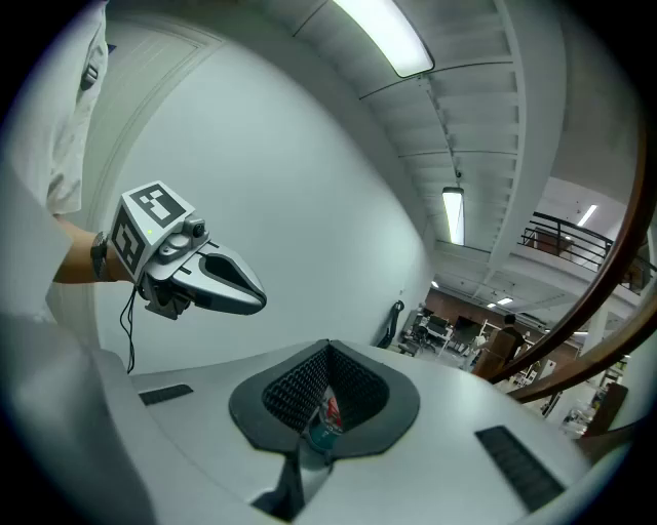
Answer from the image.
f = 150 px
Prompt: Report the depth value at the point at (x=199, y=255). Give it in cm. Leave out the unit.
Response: 16.0

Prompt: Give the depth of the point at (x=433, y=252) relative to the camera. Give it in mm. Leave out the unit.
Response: 2909

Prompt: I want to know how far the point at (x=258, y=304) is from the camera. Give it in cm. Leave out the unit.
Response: 16.5

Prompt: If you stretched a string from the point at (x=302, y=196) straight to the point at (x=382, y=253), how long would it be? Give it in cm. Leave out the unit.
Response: 106.6

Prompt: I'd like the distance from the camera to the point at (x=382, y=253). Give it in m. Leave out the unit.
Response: 1.608

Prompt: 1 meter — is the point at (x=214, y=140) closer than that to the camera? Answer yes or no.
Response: yes

